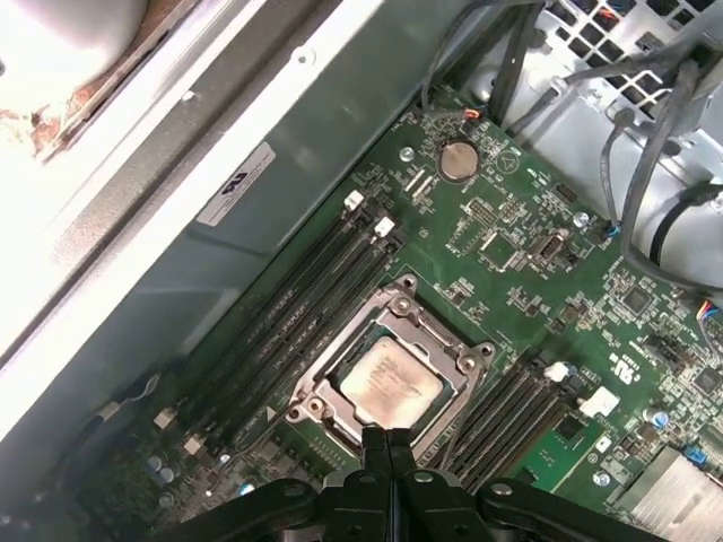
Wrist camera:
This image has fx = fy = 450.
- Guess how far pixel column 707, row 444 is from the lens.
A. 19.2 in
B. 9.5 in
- B.
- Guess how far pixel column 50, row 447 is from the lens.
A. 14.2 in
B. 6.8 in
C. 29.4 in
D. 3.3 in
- B.
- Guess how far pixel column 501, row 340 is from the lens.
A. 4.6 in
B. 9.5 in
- B.
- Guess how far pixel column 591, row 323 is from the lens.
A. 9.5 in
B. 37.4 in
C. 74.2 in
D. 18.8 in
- A.
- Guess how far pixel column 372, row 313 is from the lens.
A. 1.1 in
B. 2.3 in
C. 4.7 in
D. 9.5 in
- D.
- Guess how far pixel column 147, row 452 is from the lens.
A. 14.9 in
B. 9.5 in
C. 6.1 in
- B.
